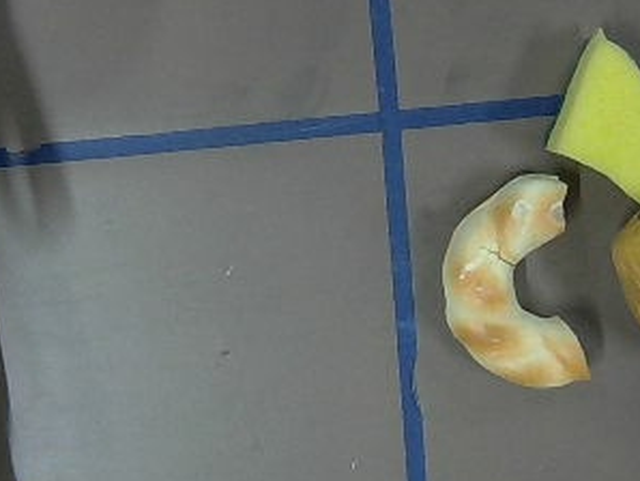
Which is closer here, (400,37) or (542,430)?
(400,37)

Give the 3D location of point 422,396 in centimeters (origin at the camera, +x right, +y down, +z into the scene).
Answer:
(5.2, 8.0, 51.3)

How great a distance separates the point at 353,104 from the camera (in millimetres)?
489

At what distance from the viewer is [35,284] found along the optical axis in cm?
50.0

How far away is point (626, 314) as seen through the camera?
508 mm

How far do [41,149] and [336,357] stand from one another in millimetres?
180

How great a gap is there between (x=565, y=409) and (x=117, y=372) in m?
0.231

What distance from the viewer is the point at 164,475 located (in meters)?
0.516

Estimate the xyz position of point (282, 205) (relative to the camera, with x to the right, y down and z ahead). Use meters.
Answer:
(-0.019, -0.018, 0.496)

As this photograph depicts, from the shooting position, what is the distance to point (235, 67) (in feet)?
1.593

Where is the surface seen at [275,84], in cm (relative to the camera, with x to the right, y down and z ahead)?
(-2.2, -7.6, 48.7)

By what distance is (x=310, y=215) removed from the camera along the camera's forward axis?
1.632 ft

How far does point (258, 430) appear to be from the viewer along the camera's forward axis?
0.513 m

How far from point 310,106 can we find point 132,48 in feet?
0.298

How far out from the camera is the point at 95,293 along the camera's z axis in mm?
501

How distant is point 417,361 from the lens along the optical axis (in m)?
0.510

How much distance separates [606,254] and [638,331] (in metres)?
0.044

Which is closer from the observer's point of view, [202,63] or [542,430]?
[202,63]

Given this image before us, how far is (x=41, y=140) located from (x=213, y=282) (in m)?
0.109

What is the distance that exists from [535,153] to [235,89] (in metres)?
0.152
